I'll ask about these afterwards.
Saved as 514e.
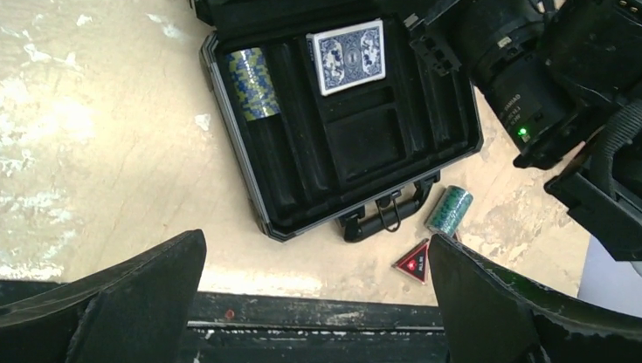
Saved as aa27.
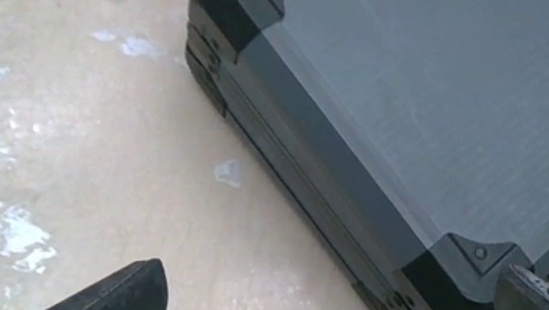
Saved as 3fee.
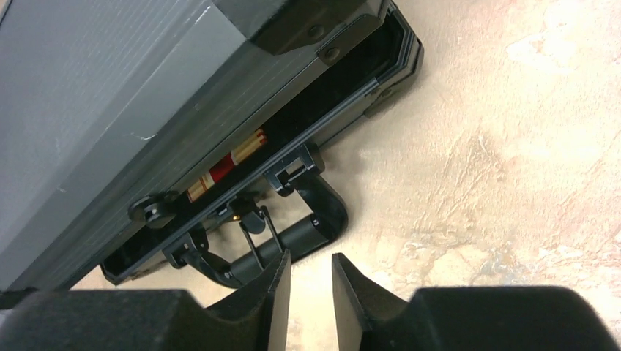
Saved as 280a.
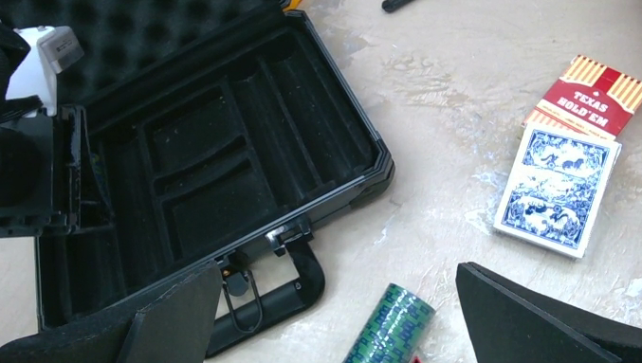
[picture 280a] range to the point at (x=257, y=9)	42 centimetres
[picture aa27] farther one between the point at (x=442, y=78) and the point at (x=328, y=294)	the point at (x=328, y=294)
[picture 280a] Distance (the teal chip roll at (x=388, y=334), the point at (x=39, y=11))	44 centimetres
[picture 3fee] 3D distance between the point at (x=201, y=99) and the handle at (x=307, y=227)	12 centimetres
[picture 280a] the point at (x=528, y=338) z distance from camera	9 centimetres
